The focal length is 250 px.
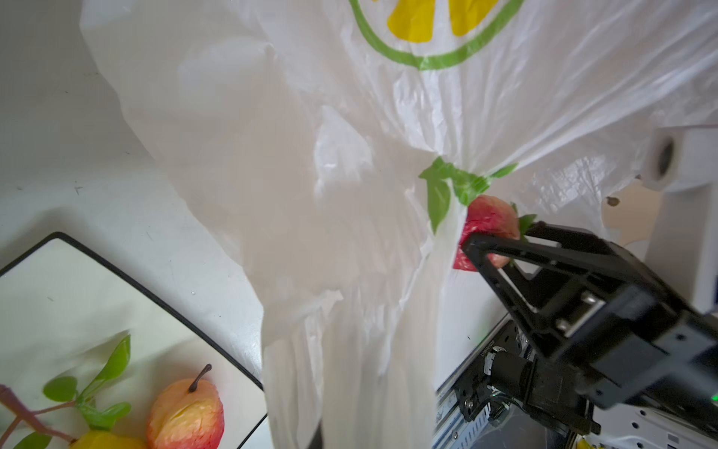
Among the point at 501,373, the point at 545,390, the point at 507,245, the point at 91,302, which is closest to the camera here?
the point at 507,245

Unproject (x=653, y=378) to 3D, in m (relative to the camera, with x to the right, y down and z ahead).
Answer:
(0.151, 0.073, 0.127)

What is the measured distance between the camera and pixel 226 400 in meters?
0.23

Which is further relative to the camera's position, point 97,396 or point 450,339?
point 450,339

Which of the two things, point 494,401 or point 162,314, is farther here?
point 494,401

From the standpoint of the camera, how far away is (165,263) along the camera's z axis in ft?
0.70

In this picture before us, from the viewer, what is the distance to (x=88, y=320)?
0.18 m

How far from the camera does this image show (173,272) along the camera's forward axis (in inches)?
8.56

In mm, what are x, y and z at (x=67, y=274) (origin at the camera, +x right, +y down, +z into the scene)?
(-208, 33, 178)

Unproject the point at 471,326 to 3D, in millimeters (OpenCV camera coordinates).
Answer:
(196, 167, 437)

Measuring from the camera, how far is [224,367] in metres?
0.23

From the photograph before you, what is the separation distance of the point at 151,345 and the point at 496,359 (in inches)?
19.31

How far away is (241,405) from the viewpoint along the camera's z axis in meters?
0.23

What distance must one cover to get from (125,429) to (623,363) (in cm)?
33.2

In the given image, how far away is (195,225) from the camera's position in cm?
22.7

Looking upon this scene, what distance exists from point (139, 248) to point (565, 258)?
30.5 cm

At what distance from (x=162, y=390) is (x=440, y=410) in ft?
1.23

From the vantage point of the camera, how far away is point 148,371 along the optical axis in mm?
201

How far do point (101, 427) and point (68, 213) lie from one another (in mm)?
146

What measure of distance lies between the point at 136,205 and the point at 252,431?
218 millimetres

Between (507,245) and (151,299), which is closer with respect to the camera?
(507,245)

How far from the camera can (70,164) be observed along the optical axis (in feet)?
0.61

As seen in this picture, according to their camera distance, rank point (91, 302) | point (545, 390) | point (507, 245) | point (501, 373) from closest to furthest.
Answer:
point (507, 245) → point (91, 302) → point (545, 390) → point (501, 373)
